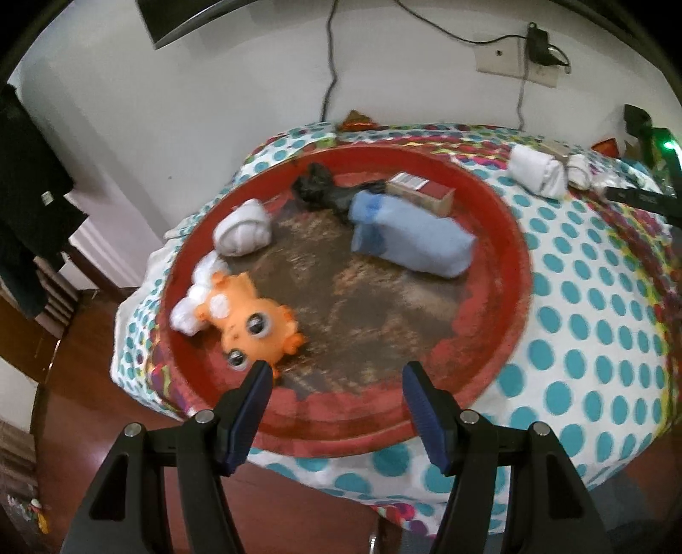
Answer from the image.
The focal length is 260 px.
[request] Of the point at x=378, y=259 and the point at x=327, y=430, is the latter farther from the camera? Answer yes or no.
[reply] No.
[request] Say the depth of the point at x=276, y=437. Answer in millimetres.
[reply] 120 mm.
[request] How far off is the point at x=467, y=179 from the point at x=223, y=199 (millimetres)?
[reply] 275 mm.
